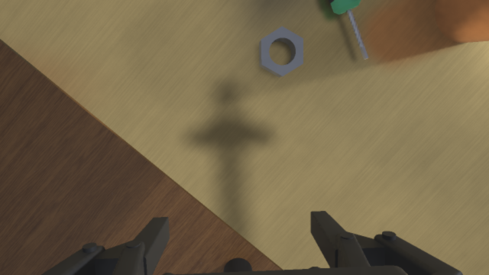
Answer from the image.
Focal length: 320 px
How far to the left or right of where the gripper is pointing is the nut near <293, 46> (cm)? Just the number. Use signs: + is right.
+4.3
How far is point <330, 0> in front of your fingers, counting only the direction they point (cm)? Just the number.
11.3
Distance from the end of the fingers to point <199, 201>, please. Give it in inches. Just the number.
5.2
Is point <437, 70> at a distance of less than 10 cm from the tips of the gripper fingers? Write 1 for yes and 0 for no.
0
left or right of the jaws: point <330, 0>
right
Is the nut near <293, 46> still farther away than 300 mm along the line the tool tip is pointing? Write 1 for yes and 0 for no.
0
